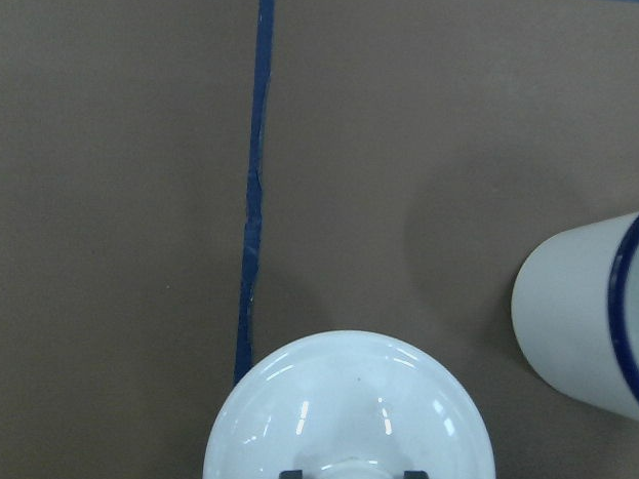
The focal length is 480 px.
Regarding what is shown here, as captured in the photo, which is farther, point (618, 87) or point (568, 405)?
point (618, 87)

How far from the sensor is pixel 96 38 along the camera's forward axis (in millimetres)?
260

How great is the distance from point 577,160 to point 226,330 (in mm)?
211

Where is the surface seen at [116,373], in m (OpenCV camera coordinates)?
(-0.102, 0.067, 0.238)

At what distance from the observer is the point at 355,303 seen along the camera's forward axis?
0.812 ft

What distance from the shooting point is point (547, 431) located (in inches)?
9.61

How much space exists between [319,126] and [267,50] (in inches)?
2.03

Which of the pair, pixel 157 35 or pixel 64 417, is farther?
pixel 157 35

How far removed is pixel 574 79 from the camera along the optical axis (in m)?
0.268

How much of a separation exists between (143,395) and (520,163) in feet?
0.761

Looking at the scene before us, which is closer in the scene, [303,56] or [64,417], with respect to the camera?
[64,417]

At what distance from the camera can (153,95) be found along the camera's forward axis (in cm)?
25.6

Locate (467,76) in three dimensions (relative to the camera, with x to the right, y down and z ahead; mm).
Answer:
(82, -91, 266)

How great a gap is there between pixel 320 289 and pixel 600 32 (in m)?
0.218

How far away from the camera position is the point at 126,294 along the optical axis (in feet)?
0.797

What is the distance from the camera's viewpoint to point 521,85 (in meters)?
0.266

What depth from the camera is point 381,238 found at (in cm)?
25.2

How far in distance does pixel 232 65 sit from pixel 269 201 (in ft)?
0.258

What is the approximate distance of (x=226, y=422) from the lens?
0.179 meters

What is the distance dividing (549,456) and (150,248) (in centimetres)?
23.1

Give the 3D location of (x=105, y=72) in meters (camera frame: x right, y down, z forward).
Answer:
(-0.115, -0.090, 0.257)
